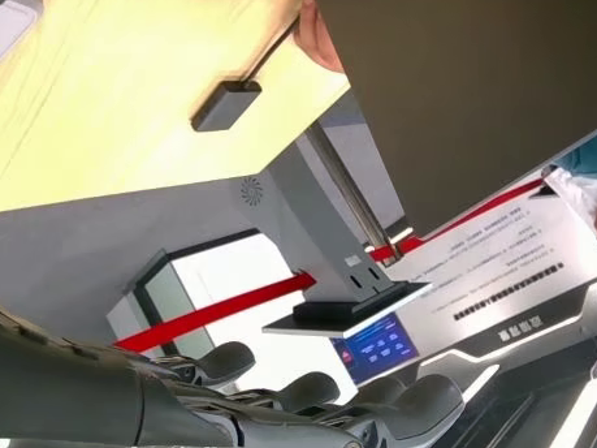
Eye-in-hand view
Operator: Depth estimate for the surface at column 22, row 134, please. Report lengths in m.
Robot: 0.49
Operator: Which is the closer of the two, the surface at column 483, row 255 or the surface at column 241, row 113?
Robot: surface at column 241, row 113
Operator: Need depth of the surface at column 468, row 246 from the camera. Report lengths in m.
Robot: 6.38
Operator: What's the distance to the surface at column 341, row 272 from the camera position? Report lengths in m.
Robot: 1.67
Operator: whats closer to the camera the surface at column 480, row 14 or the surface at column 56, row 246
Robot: surface at column 480, row 14
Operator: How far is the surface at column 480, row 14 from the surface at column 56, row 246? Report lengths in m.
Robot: 2.69
